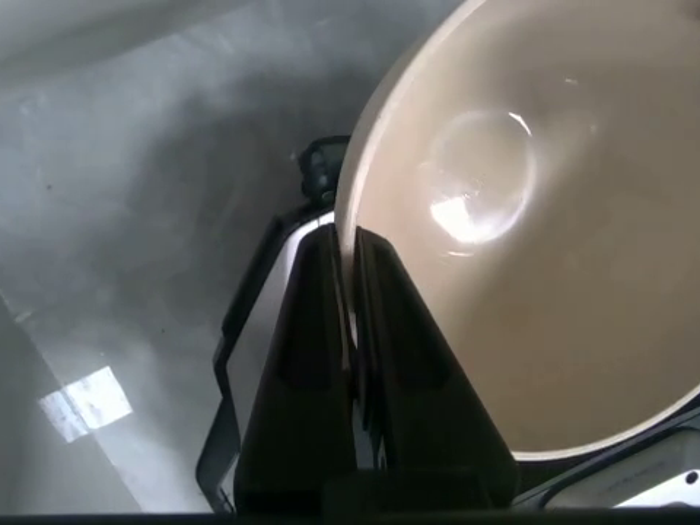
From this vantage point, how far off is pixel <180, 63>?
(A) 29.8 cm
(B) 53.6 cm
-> (B) 53.6 cm
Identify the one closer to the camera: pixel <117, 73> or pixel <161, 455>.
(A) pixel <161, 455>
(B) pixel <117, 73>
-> (B) pixel <117, 73>
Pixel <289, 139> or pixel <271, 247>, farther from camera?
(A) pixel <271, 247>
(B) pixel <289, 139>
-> (B) pixel <289, 139>
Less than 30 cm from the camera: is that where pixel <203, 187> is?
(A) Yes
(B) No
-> (B) No
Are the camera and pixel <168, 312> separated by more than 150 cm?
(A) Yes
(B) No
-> (B) No
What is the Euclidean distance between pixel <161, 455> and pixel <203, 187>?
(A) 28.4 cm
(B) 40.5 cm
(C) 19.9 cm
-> (B) 40.5 cm
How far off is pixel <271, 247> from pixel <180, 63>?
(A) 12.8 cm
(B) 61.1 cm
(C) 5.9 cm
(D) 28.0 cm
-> (D) 28.0 cm
